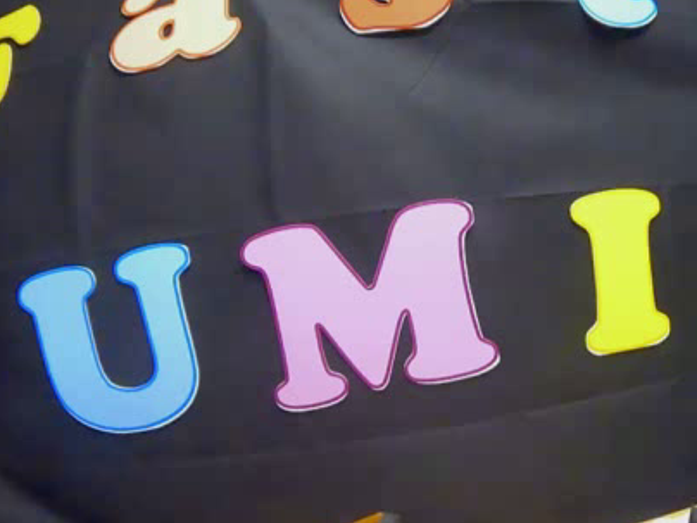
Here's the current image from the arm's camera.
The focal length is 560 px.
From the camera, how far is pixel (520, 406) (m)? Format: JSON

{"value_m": 0.869}

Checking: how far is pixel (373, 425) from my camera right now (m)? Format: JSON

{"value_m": 0.874}

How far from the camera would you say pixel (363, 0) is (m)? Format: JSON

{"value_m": 0.934}

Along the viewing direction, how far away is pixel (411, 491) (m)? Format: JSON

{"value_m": 0.864}

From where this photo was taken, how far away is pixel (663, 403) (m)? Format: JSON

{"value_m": 0.863}

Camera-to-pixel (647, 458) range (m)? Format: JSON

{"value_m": 0.858}

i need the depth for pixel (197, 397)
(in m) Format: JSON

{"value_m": 0.891}

